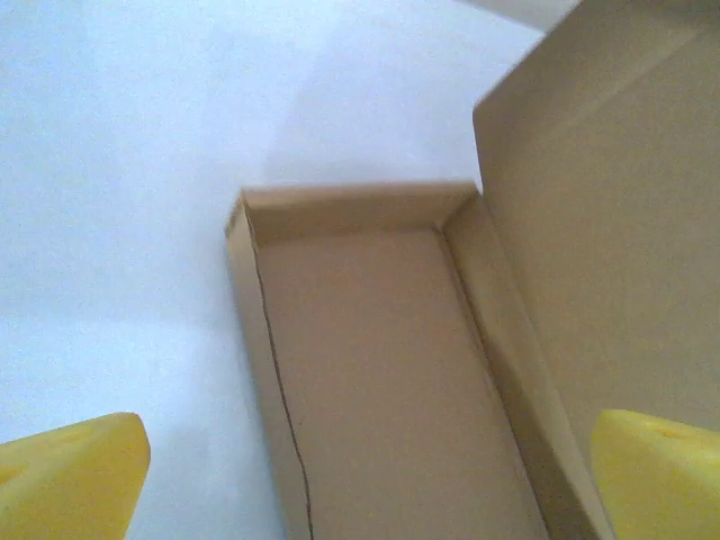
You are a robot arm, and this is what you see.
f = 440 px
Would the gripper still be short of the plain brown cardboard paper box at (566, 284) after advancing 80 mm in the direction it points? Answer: Yep.
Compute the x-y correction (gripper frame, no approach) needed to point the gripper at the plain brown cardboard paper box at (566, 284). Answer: Right: 112 mm; down: 41 mm.
